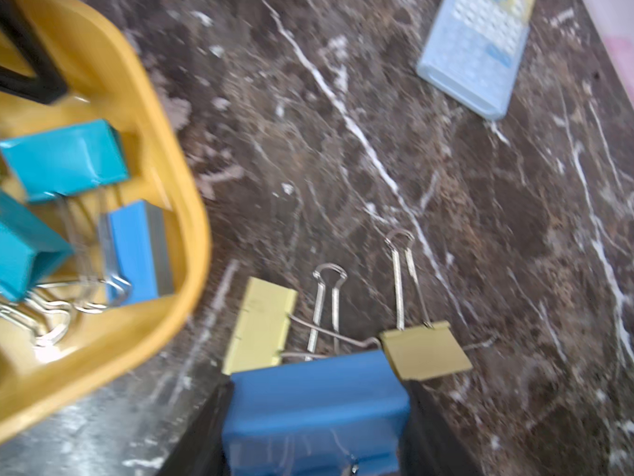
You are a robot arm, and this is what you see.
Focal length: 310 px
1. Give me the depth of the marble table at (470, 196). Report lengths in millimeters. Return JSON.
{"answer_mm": 254}
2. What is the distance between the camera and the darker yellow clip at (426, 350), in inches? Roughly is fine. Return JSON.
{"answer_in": 8}
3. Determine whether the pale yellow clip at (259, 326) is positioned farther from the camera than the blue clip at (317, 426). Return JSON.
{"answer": true}
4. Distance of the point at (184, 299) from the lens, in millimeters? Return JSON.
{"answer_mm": 132}
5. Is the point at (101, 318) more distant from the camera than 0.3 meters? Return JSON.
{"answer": false}
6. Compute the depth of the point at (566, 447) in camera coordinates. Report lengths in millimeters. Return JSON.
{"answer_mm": 247}
